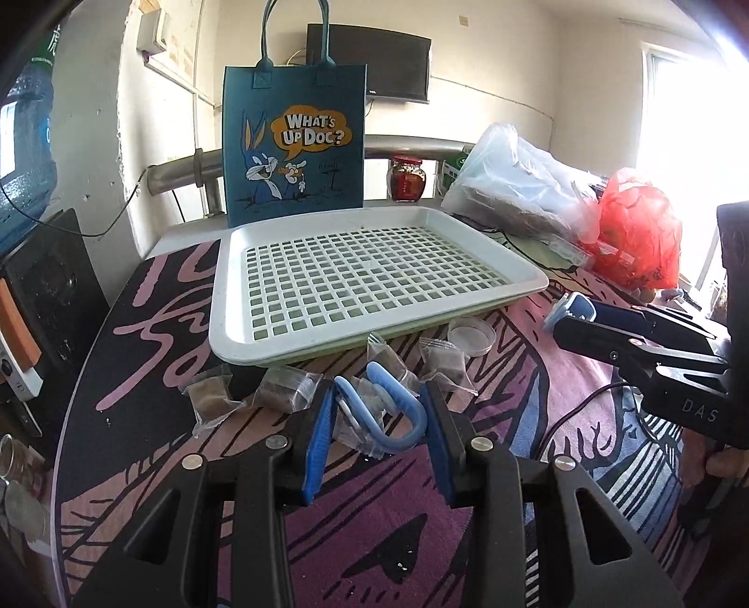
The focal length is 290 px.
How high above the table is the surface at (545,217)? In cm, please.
It's 5.0 cm up.
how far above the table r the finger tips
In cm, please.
The tips are 4.8 cm up.
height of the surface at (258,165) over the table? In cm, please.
Its height is 9.8 cm.
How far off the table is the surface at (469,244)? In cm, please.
It's 1.7 cm up.
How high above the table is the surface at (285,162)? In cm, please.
It's 9.7 cm up.
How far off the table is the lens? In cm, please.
The camera is at 15.4 cm.
